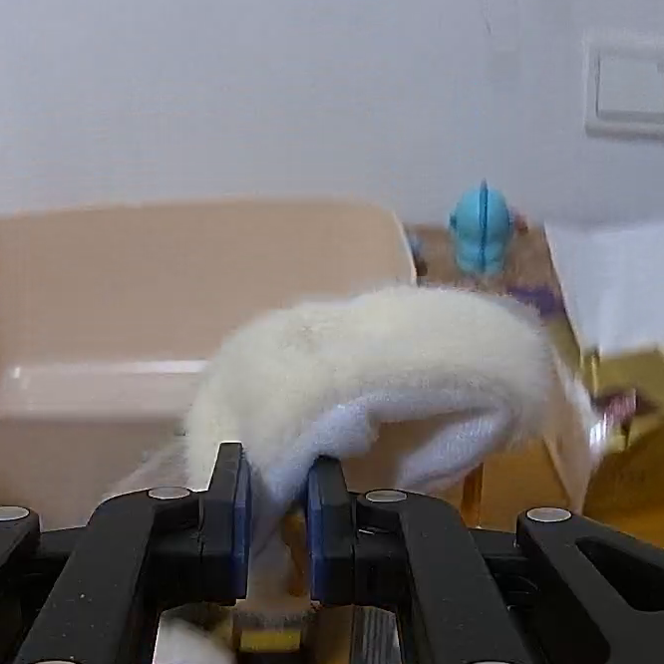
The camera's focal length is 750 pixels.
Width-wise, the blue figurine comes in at 5.0 cm.
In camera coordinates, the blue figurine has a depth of 56.3 cm.
